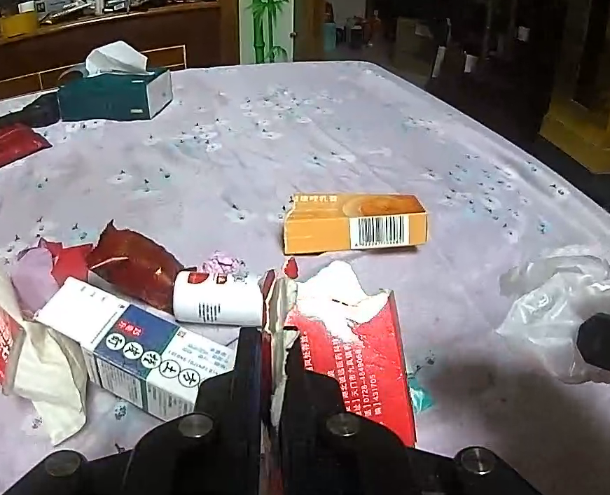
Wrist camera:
Operator: Depth estimate for pixel (96,345), please.
Robot: 18.1cm.
Operator: how far away is pixel (136,54) from the camera in this shot
Robot: 48.5cm.
Operator: What is the distance between pixel (96,345) and pixel (489,437), measured point to point?
Robot: 20.3cm.
